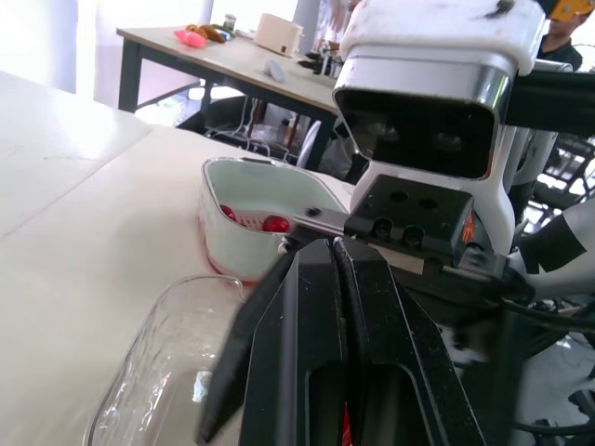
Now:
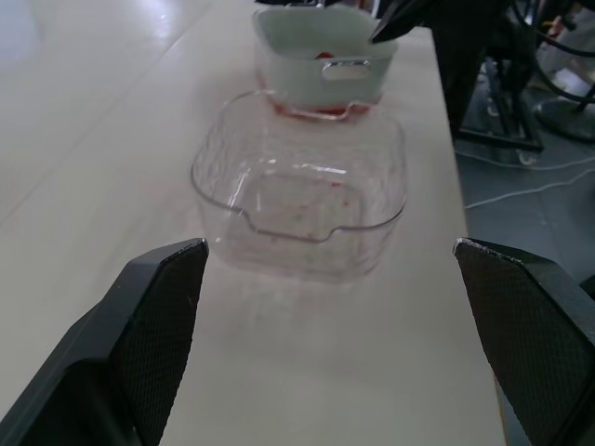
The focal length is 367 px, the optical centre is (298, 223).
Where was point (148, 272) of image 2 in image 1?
on the gripper
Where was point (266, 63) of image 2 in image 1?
[212, 224]
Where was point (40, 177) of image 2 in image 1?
out of view
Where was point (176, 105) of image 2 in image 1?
[88, 254]
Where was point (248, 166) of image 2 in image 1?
[174, 362]
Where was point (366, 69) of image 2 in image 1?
hidden
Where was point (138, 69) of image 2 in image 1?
[47, 195]
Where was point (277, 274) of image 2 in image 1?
out of view
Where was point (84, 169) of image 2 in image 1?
out of view
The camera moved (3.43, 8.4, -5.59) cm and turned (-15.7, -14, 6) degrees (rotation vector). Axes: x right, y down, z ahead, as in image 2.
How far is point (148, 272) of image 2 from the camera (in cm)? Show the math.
Same point in image 1: it moves with the camera, so can't triangulate
Estimated depth ≈ 7.2 cm
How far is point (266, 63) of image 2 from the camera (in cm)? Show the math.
Same point in image 1: (212, 224)
Lens distortion: small
With the camera's turn undone = (212, 224) rotated by (15.7, 14, -6) degrees = (297, 126)
Shift in y = 126 - 63 = 63 px
Pixels from centre = 126 - 223 = -97 px
Depth = (focal length × move down - pixels from centre × move ahead) / shift = (367 × 8.4 - (-97) × (-5.59)) / 63 = (3082.8 - 542.23) / 63 = 2540.57 / 63 = 40.3 cm
